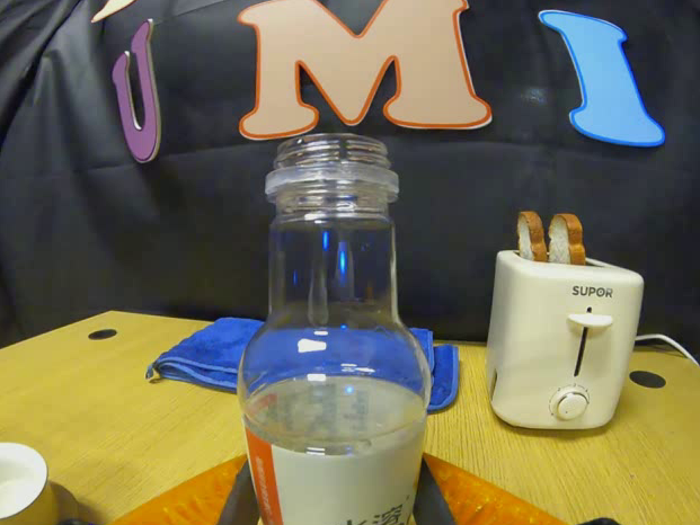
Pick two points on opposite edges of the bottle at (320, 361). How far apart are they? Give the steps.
Physical span ≈ 5.5 cm
Endpoints: (243, 352), (430, 376)
Span in pixels = sqrt((430 - 243)^2 + (376 - 352)^2) = 189 px
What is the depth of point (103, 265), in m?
0.66
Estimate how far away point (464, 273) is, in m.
0.48
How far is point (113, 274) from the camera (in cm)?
66.2
